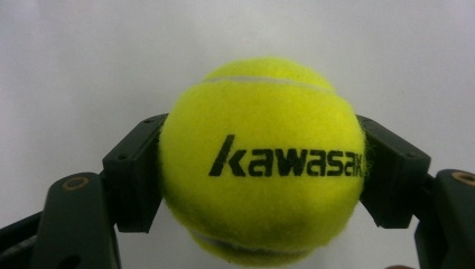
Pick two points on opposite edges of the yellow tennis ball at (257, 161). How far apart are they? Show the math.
Actual size ≈ 6.2 cm
Edges: (160, 161), (364, 161)
Size in pixels = 364 - 160 = 204 px
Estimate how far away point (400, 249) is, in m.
0.125
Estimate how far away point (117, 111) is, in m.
0.116
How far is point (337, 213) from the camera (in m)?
0.067
